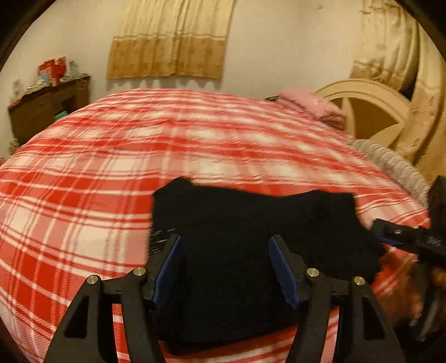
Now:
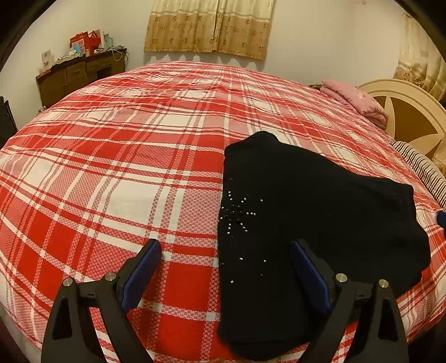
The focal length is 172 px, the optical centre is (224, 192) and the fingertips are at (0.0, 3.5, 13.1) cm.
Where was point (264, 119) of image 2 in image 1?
[203, 151]
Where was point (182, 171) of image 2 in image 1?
[127, 214]
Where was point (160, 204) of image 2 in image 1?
[111, 243]
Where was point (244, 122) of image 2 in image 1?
[181, 159]
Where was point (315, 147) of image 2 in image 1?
[250, 171]
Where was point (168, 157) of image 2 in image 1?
[116, 203]
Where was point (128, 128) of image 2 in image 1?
[86, 176]
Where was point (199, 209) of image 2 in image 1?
[139, 245]
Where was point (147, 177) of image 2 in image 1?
[101, 222]
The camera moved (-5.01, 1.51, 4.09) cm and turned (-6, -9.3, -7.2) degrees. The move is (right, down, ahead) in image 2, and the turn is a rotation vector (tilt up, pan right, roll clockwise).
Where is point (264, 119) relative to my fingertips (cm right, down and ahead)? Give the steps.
Match in image 1: (203, 151)
Lens distortion: too large to triangulate
Depth ≈ 29.8 cm
Right of the camera ≈ 7.6 cm
Down from the camera ≈ -13.8 cm
From the fingertips = (right, down, depth) - fingertips = (7.6, -13.8, 29.8) - (0.0, 3.5, 13.1) = (7.6, -17.3, 16.7) cm
Would the fingertips close on that exact spot? no
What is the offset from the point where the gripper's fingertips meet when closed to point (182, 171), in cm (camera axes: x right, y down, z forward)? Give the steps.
Match in image 1: (127, 214)
Lens distortion: too large to triangulate
Depth ≈ 16.7 cm
Right of the camera ≈ -4.1 cm
Down from the camera ≈ -2.2 cm
From the fingertips = (right, down, depth) - fingertips = (-4.1, -2.2, 16.7) - (0.0, 3.5, 13.1) = (-4.1, -5.7, 3.6) cm
Would the fingertips close on that exact spot? no
